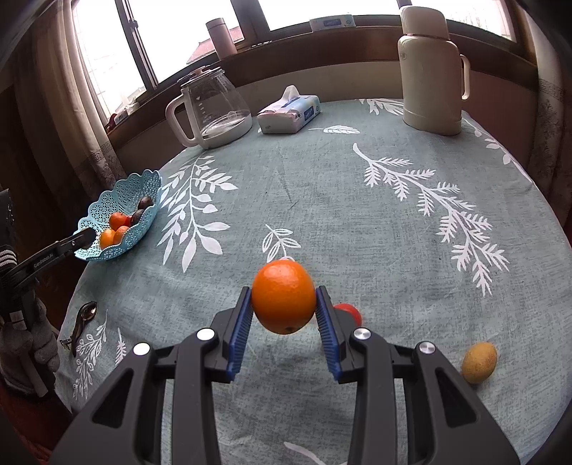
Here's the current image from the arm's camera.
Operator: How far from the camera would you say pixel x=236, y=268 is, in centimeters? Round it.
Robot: 21 cm
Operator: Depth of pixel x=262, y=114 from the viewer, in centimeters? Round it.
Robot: 41 cm
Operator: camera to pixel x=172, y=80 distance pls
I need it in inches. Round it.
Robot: 27 in
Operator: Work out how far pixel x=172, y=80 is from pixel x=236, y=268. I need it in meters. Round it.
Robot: 0.94 m
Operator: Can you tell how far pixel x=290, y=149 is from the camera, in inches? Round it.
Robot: 13 in
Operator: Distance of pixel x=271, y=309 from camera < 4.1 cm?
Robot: no
